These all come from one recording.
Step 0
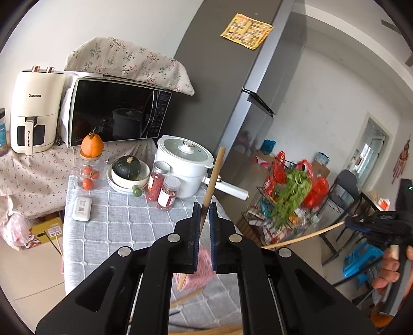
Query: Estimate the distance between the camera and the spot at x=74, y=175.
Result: 46.6 cm.
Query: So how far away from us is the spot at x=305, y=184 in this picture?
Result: 52.9 cm.
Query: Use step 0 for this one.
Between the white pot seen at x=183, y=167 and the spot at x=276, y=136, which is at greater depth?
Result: The spot at x=276, y=136.
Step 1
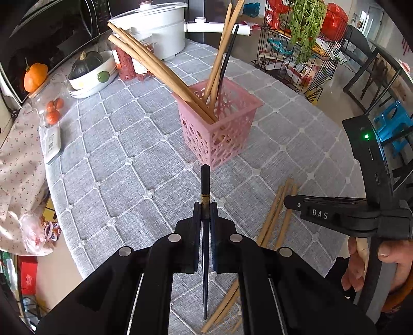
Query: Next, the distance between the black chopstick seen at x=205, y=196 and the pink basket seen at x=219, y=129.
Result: 6.9 cm.
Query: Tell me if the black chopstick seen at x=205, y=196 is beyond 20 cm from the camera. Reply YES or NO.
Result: NO.
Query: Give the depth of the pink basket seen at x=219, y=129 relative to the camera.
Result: 15.4 cm.
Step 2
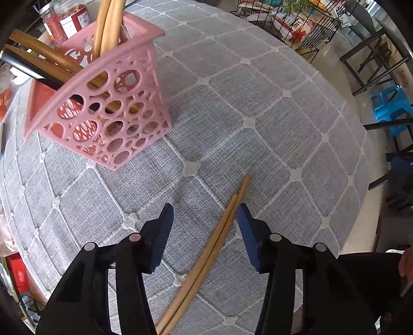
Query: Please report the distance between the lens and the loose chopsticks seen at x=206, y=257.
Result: 11.8 cm.
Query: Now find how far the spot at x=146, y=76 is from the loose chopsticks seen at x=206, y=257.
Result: 13.6 cm.
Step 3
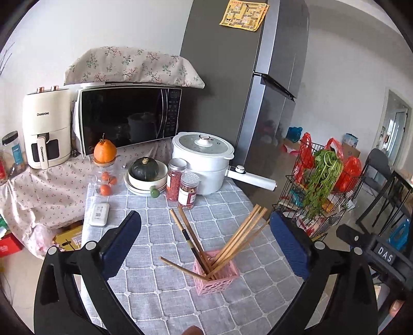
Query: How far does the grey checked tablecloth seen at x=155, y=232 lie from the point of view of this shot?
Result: 42.0 cm.
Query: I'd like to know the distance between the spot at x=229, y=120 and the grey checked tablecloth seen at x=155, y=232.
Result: 60.1 cm.
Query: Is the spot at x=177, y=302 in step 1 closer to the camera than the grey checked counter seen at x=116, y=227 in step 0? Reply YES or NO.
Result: YES.
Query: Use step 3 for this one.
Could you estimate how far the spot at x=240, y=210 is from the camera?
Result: 57.1 cm.
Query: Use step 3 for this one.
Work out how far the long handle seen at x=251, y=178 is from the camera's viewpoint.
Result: 59.4 cm.
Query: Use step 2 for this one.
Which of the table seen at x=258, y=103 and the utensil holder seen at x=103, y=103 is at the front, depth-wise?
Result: The utensil holder.
